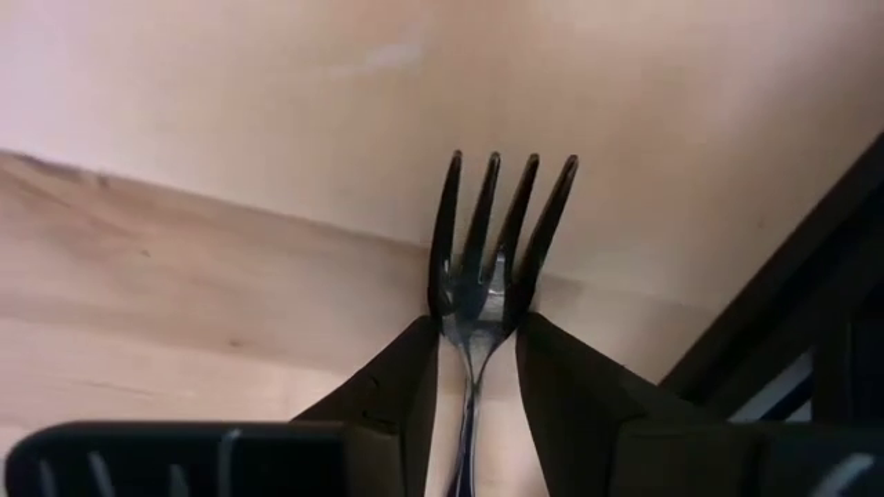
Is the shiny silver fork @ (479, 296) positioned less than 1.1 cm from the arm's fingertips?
No.
